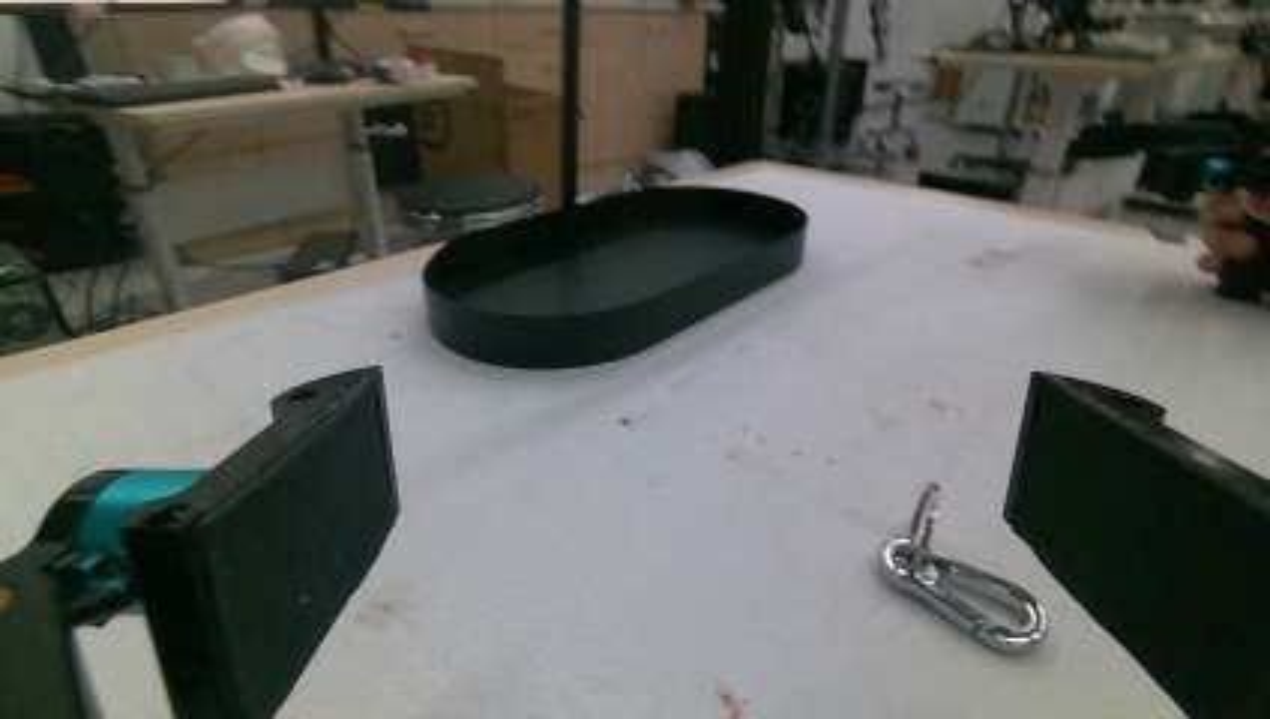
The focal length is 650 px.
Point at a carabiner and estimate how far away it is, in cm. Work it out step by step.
Pixel: (956, 582)
Endpoints: (910, 532), (1016, 654)
Apparent size = √((1016 − 910)² + (654 − 532)²) = 162 px
True size ≈ 4.7 cm
Depth = focal length × true size ÷ apparent size = 650 × 4.7 ÷ 162 = 18.9 cm
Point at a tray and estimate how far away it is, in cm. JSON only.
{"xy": [615, 277], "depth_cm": 45.8}
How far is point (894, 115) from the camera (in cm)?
365.5
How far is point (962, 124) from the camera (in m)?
3.605
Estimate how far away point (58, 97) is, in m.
1.315
